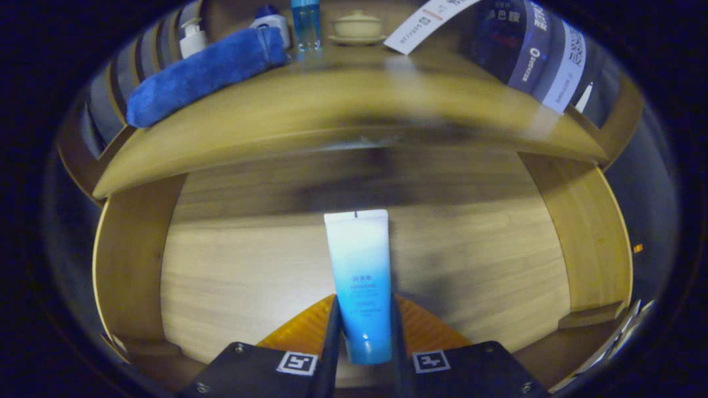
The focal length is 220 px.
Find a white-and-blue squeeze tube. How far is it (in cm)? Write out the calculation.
Position in the image: (361, 281)
Endpoints: (335, 290), (390, 285)
Size in the image = sqrt((390 - 335)^2 + (290 - 285)^2) = 55 px
True size ≈ 3.4 cm
Distance = focal length * true size / size in the image = 220 * 3.4 / 55 = 13.6 cm
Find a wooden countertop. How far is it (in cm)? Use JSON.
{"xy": [362, 104], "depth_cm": 11.1}
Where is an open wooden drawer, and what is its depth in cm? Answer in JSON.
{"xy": [237, 281], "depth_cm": 17.4}
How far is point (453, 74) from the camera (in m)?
0.15
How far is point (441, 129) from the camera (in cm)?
10.1
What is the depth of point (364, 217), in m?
0.13
